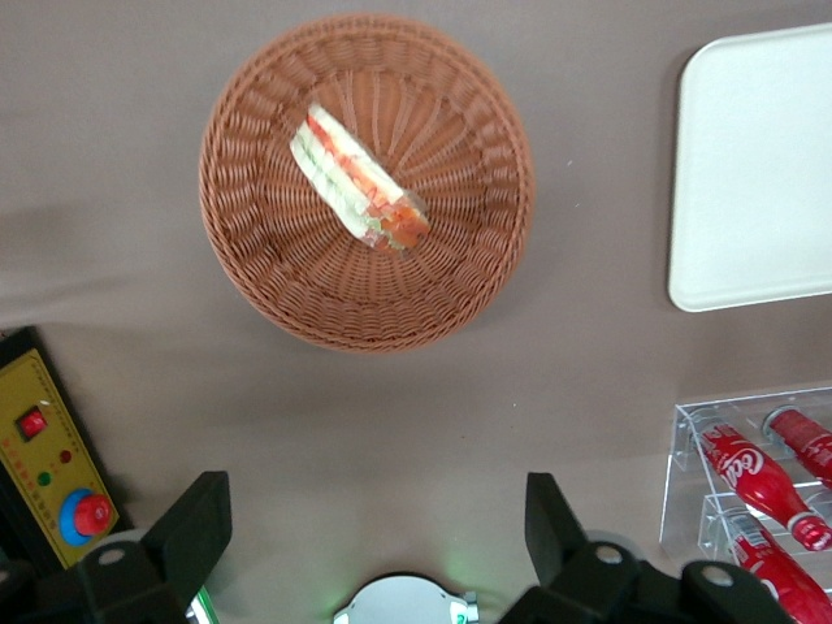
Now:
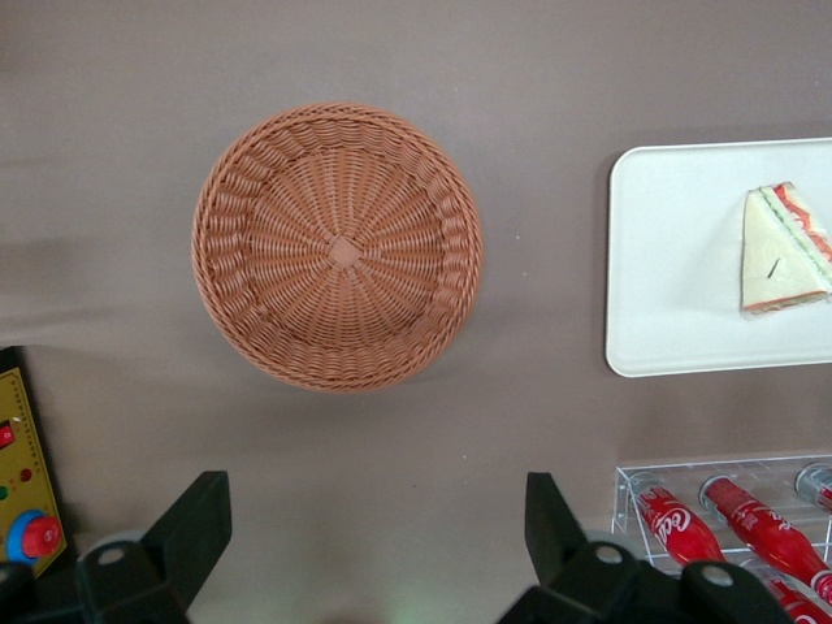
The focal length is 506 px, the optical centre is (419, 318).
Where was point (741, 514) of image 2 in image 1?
[814, 449]
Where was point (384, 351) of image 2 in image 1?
[425, 304]
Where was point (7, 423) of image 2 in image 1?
[35, 408]
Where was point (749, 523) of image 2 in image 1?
[824, 459]
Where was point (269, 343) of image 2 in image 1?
[299, 305]
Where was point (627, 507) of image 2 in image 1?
[687, 445]
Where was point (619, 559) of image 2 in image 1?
on the gripper
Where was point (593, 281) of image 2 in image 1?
[656, 207]
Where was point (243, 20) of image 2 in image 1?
out of view
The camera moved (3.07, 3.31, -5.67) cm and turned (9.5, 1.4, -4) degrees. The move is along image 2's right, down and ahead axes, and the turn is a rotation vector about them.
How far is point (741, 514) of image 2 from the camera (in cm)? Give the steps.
In image 1: (814, 449)
Lens distortion: small
Corrected for the turn = (814, 449) rotated by (-9.5, -1.4, 4) degrees = (805, 569)
Parallax in x = 805 − 741 = 64 px
Pixels from centre = 805 − 419 = 386 px
Depth = (focal length × move right − pixels from centre × move ahead) / parallax = (506 × 3.07 − 386 × (-5.67)) / 64 = (1553.42 − (-2188.62)) / 64 = 3742.04 / 64 = 58.5 cm
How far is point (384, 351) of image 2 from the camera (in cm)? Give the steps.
In image 1: (425, 304)
Lens distortion: small
Corrected for the turn = (425, 304) rotated by (-9.5, -1.4, 4) degrees = (411, 388)
Parallax in y = 388 − 351 = 37 px
Pixels from centre = 388 − 318 = 70 px
Depth = (focal length × move down − pixels from centre × move ahead) / parallax = (506 × 3.31 − 70 × (-5.67)) / 37 = (1674.86 − (-396.9)) / 37 = 2071.76 / 37 = 56.0 cm
